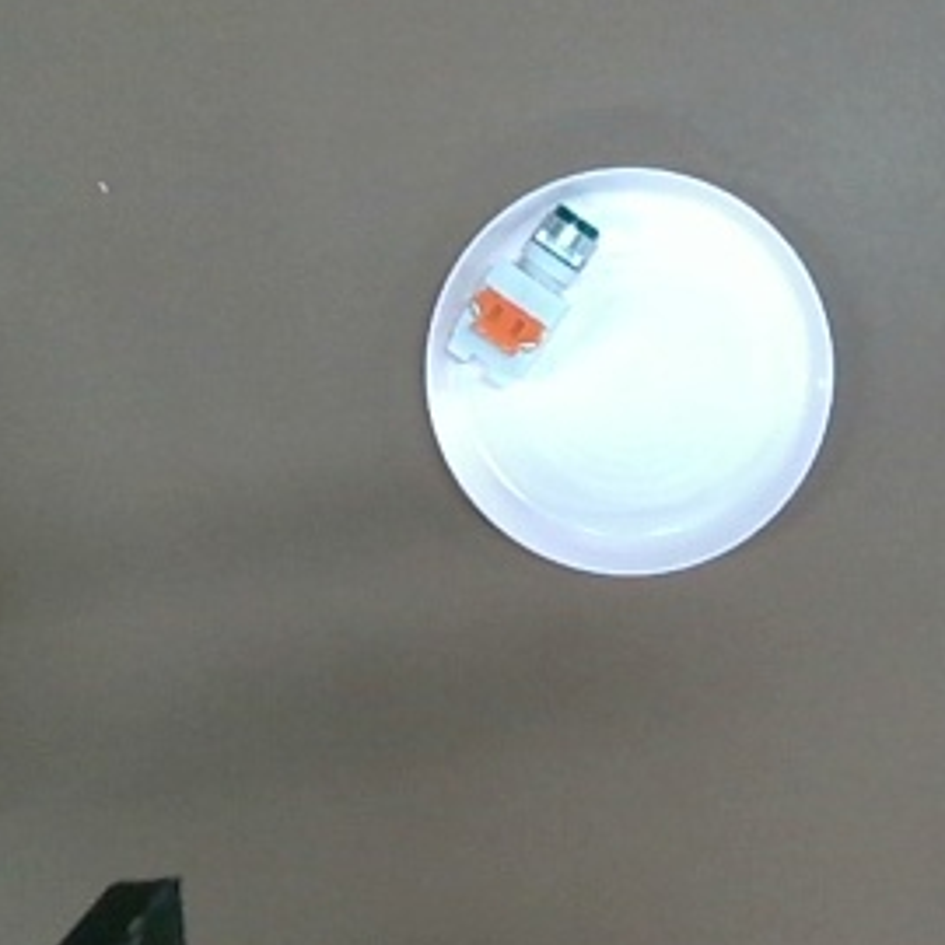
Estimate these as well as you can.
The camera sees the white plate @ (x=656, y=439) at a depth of 628mm.
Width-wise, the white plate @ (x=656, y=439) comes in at 184mm.
